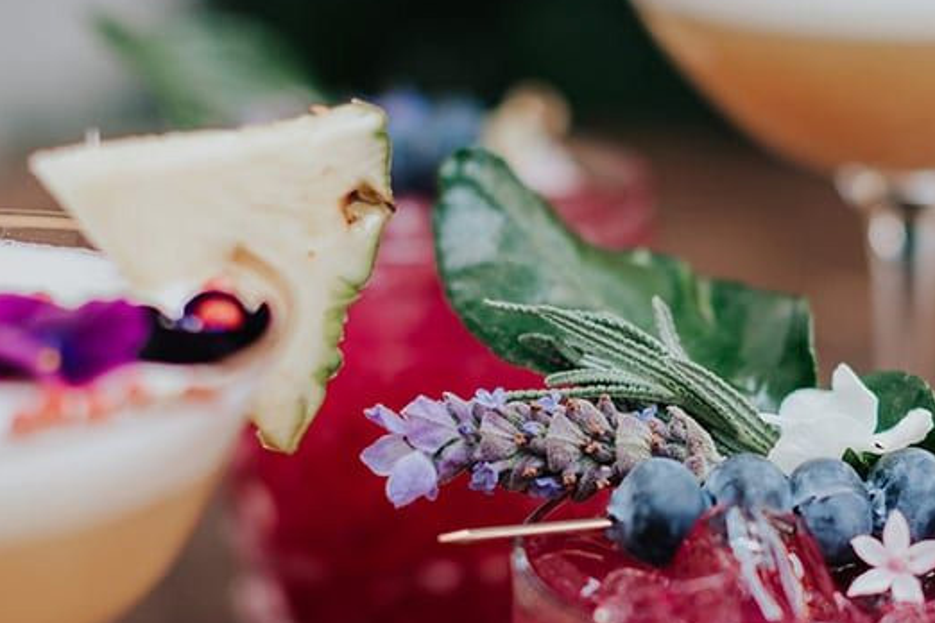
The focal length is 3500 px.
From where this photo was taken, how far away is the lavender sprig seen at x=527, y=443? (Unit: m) about 0.458 m
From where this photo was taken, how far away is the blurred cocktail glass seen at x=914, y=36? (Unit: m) about 0.640 m
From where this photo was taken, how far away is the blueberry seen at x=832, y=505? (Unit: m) about 0.452 m
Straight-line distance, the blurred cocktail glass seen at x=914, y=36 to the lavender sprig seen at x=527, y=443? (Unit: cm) about 20.8 cm
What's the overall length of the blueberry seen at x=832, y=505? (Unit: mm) about 14 mm
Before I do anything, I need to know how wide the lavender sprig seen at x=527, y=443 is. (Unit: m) about 0.013 m
